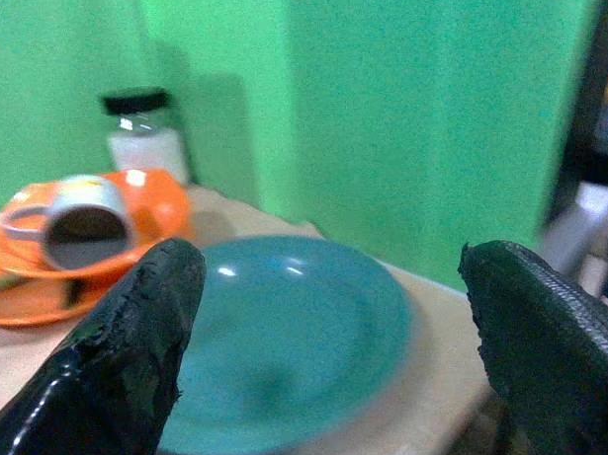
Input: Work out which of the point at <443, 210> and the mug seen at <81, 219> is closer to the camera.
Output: The point at <443, 210>.
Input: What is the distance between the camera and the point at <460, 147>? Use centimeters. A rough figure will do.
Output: 30 cm.
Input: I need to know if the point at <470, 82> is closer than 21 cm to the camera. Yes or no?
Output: No.
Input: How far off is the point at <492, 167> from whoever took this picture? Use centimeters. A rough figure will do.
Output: 29 cm.
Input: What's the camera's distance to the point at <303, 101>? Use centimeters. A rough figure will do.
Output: 40 cm.
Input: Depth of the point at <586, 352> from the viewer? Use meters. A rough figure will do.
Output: 0.06 m.
